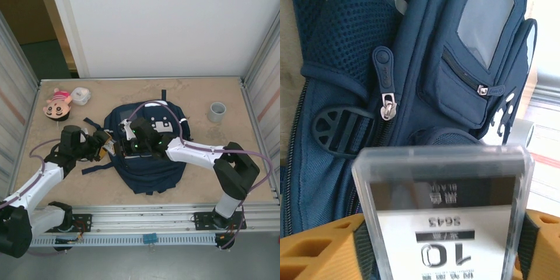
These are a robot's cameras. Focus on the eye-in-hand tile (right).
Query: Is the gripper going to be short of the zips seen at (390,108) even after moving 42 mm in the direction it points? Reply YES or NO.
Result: YES
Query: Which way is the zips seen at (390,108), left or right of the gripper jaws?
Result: left
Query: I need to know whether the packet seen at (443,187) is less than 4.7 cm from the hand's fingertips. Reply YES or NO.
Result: YES
